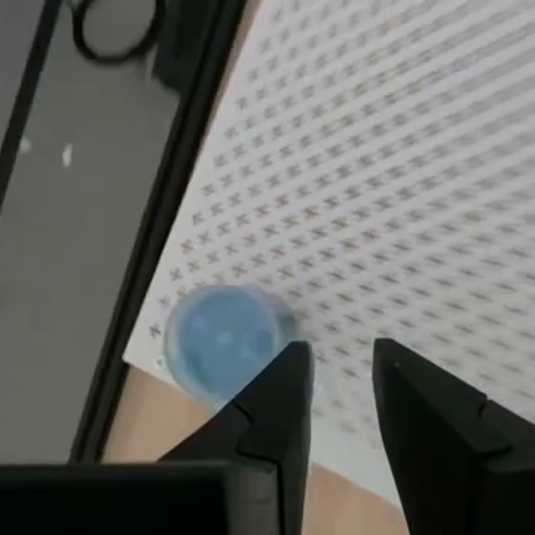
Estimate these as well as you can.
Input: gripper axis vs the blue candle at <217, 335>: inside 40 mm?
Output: No
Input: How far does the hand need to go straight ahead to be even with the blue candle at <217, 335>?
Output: Roughly 86 mm
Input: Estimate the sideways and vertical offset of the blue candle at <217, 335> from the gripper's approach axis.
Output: Left: 42 mm / down: 39 mm
